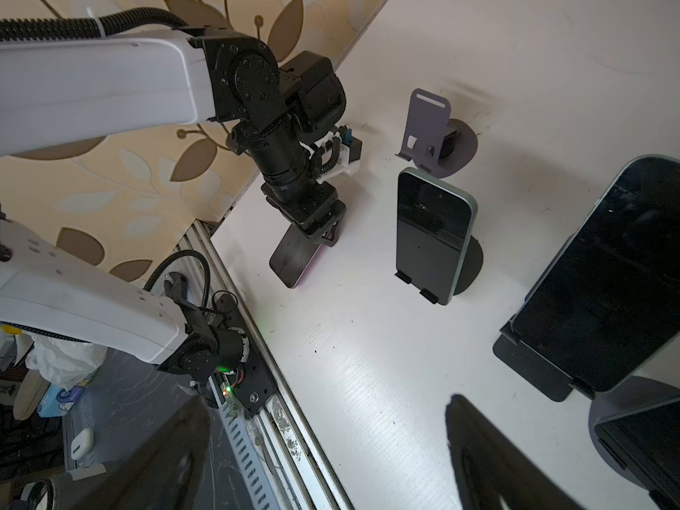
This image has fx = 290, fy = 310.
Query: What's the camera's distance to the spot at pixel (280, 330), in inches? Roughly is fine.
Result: approximately 18 inches
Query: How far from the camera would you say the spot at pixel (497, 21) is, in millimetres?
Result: approximately 420 millimetres
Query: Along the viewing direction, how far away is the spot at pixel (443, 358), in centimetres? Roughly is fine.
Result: approximately 35 centimetres
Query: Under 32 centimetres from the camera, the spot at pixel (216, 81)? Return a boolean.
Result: true
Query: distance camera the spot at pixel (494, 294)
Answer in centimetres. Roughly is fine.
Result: approximately 34 centimetres
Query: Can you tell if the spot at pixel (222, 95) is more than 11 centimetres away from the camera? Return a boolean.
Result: true
